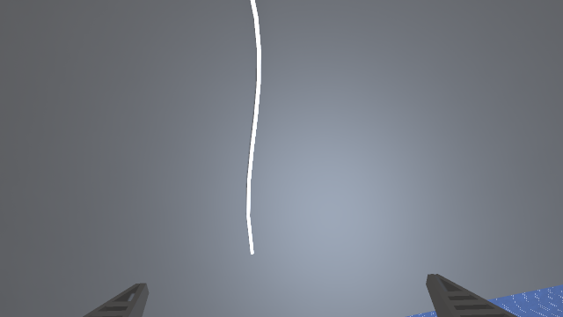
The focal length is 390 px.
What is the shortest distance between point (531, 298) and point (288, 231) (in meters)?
1.842

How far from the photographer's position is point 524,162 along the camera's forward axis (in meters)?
0.393

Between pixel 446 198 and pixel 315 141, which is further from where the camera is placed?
pixel 446 198

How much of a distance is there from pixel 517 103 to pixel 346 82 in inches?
6.54

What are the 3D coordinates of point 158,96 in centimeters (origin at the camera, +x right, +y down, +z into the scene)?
(-11.1, -5.6, 35.1)

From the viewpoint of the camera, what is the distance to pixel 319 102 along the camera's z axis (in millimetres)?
359

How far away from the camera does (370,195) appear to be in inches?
15.90

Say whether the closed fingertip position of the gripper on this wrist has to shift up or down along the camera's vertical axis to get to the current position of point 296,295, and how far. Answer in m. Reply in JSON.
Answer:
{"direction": "down", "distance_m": 0.119}

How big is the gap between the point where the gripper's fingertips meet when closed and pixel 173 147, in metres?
0.265

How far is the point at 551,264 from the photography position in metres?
0.453

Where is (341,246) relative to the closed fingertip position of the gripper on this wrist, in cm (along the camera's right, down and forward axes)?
(6.5, 5.5, 29.6)

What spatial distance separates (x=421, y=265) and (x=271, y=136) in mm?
236

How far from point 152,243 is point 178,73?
191mm

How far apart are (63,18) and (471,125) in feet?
1.239

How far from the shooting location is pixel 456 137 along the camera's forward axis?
37.9cm

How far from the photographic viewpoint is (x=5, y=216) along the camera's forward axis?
1.309ft

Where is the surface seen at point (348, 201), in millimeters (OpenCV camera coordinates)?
(71, 45, 406)

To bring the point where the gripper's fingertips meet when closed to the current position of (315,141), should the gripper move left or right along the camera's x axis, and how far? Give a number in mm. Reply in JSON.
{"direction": "right", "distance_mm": 31}

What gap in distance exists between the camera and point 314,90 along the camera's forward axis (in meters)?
0.353

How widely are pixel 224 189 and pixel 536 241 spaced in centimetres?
35.4

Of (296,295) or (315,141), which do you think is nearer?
(315,141)

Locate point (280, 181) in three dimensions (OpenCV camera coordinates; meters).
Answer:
(-0.001, 0.024, 0.393)

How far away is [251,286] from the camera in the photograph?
45.1cm

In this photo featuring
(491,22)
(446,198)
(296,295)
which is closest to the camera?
(491,22)

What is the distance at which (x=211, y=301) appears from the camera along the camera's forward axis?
1.506ft

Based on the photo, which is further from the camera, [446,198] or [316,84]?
[446,198]

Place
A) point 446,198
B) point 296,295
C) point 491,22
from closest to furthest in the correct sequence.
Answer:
point 491,22 < point 446,198 < point 296,295
